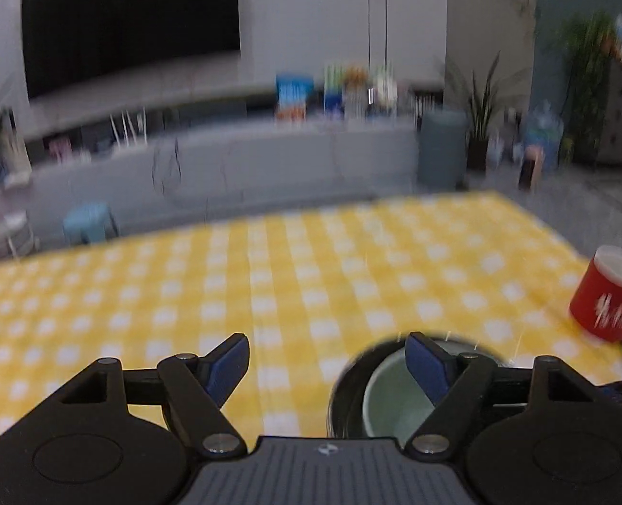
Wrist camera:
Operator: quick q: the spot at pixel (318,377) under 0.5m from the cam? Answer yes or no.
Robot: yes
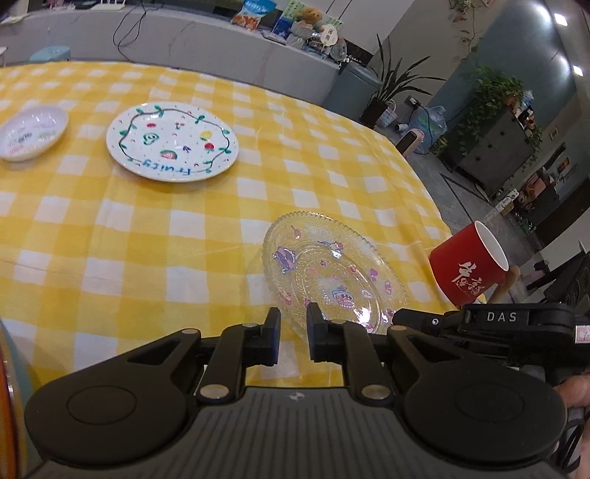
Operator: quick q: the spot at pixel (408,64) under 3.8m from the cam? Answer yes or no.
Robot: yes
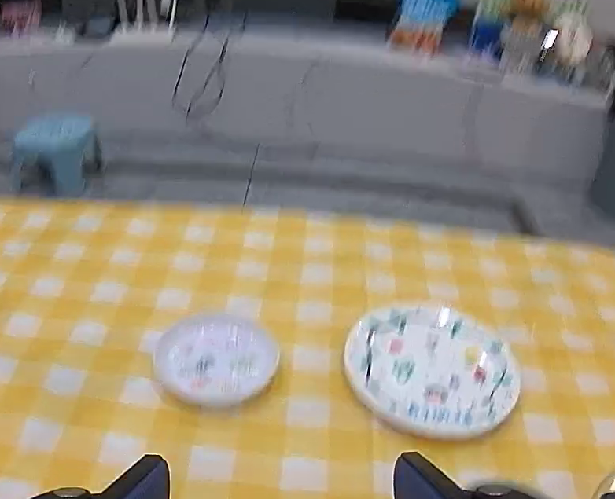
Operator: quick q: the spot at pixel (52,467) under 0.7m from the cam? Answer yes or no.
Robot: yes
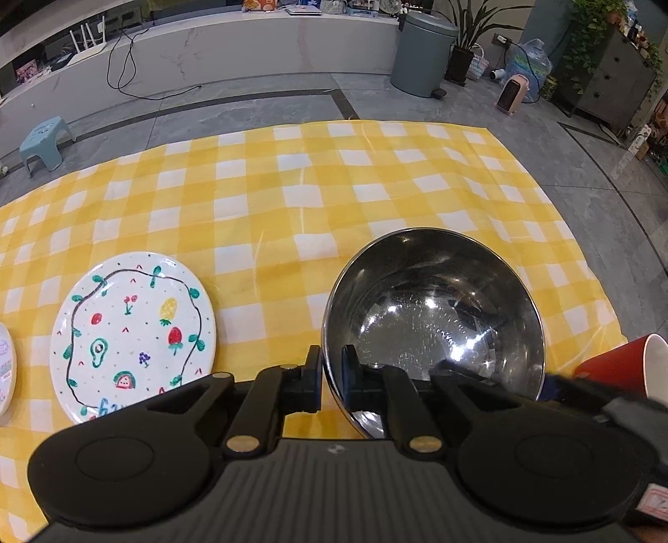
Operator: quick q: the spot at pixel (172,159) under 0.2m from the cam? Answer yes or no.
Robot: no
